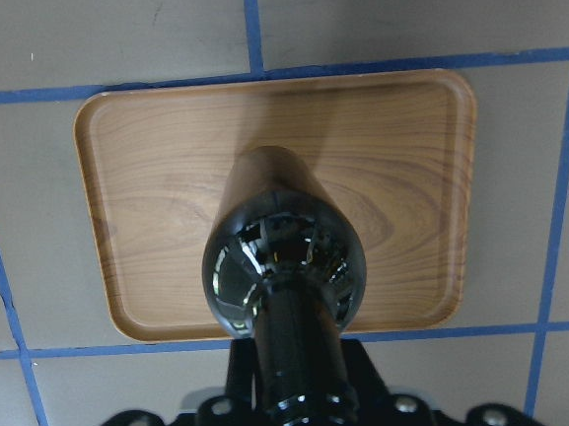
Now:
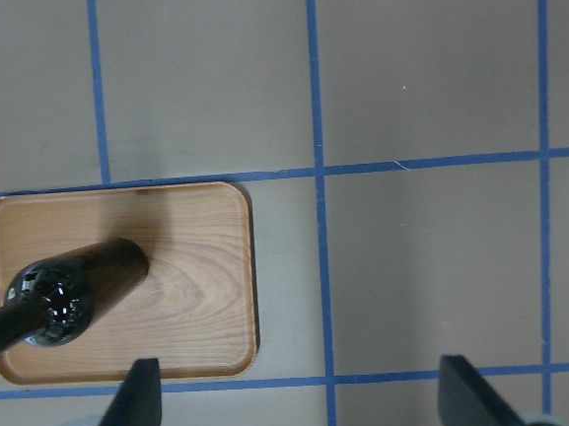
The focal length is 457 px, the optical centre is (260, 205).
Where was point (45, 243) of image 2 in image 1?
[169, 160]
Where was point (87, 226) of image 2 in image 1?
[229, 135]
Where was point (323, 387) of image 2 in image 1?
[532, 335]
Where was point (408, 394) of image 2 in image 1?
out of view
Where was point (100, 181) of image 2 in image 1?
[247, 69]
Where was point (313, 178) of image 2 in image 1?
out of view
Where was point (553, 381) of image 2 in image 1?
out of view
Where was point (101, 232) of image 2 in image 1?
[249, 143]
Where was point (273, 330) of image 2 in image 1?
[479, 271]
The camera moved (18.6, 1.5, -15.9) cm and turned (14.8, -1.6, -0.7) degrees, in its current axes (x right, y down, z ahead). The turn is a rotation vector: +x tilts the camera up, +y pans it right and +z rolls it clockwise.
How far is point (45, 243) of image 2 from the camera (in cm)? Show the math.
In image 1: (169, 160)
Lens distortion: small
Without the rotation = (169, 160) rotated by (-14.8, 1.6, 0.7) degrees = (181, 278)
Shift in x = 181 - 45 = 136 px
Pixels from centre = 181 - 260 = -79 px
Depth = (focal length · move right - pixels from centre · move ahead) / shift = (457 · 18.6 - (-79) · (-15.9)) / 136 = (8500.2 - 1256.1) / 136 = 7244.1 / 136 = 53.3 cm
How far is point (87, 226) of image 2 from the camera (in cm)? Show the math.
In image 1: (229, 135)
Lens distortion: small
Without the rotation = (229, 135) rotated by (-14.8, 1.6, 0.7) degrees = (242, 253)
Shift in x = 242 - 87 = 155 px
Pixels from centre = 242 - 260 = -18 px
Depth = (focal length · move right - pixels from centre · move ahead) / shift = (457 · 18.6 - (-18) · (-15.9)) / 155 = (8500.2 - 286.2) / 155 = 8214 / 155 = 53.0 cm
